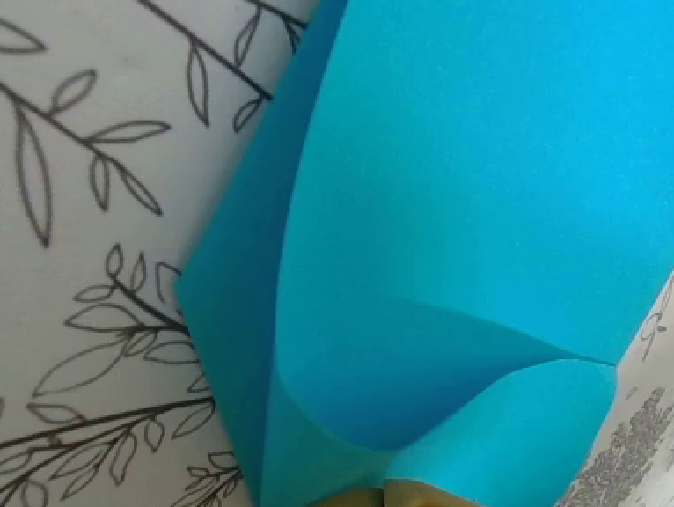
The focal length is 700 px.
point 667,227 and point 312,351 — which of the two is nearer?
point 312,351

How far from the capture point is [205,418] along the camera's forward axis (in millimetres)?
66

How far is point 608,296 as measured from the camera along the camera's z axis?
11.4 centimetres

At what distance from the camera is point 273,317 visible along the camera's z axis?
0.215ft

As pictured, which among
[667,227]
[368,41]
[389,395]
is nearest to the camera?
[368,41]

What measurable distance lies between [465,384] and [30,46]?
0.070 m

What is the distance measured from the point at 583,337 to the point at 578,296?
0.41 inches

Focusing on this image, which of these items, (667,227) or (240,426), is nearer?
(240,426)

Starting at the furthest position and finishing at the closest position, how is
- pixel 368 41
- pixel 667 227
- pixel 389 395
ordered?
1. pixel 667 227
2. pixel 389 395
3. pixel 368 41

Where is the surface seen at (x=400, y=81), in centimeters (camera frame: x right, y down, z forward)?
(0.6, -1.6, 6.3)

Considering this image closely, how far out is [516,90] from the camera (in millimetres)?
75

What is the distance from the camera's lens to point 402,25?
60 mm

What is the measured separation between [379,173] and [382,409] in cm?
3.1

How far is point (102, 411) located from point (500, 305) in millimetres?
54

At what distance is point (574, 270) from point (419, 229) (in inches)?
1.53

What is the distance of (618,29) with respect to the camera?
8.2 cm

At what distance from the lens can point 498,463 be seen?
4.39 inches

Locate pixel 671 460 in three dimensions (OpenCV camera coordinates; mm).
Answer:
(103, 64, 208)

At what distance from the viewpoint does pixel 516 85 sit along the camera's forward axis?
74 millimetres

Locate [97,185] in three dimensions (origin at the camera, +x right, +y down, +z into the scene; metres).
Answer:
(-0.017, -0.005, 0.049)

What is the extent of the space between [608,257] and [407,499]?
0.168 ft

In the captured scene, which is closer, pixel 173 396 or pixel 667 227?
pixel 173 396

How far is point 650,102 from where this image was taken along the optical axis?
9.5 cm
